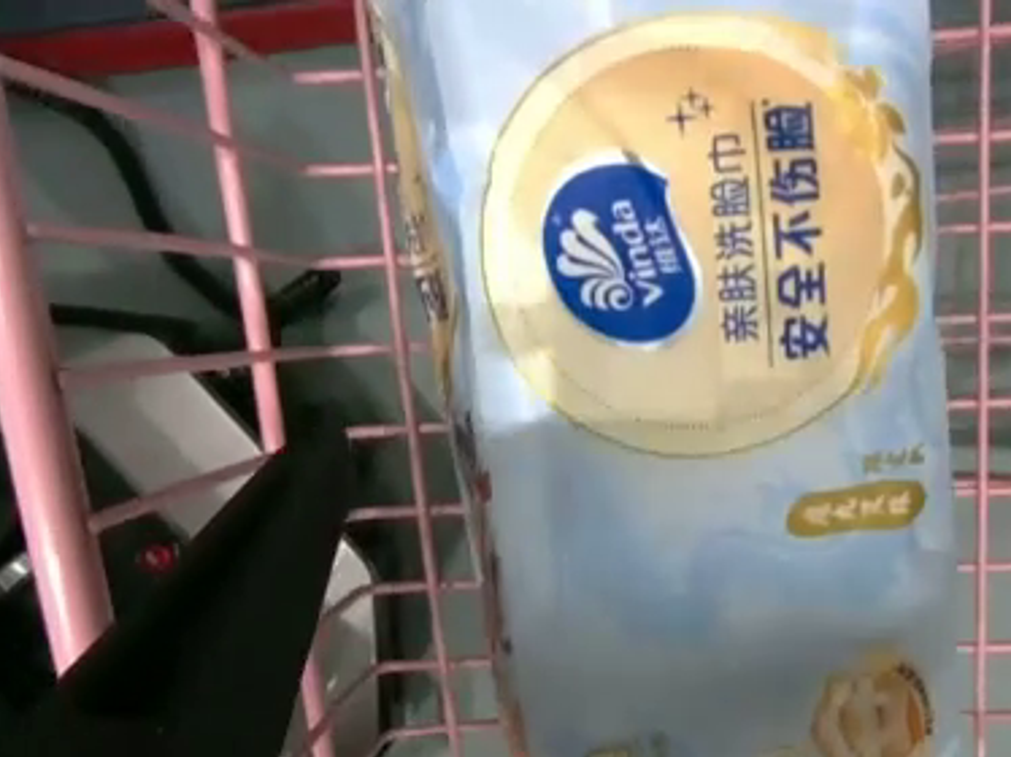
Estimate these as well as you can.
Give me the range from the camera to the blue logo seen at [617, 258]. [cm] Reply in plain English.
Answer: Somewhere near 12.7cm.
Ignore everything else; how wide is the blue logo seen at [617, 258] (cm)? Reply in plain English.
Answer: That'd be about 1.9cm.
